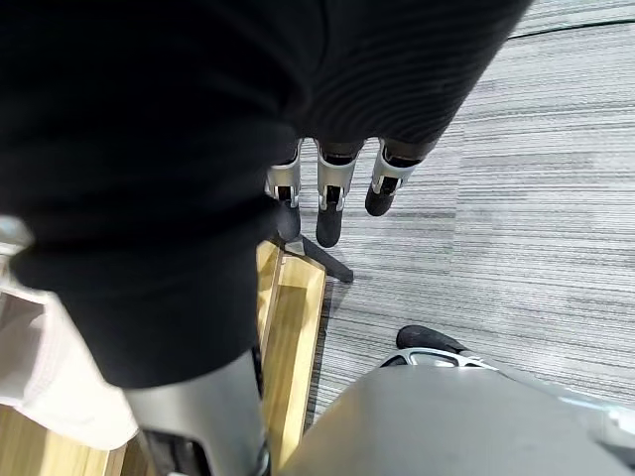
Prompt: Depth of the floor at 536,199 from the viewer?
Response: 48.8 centimetres

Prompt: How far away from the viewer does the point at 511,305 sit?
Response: 47.2 centimetres

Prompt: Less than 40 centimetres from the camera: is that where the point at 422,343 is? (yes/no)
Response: No

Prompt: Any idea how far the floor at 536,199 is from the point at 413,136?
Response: 53.2 centimetres

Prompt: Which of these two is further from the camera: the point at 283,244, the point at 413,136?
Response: The point at 283,244

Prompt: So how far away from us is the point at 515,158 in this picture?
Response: 50.9 centimetres

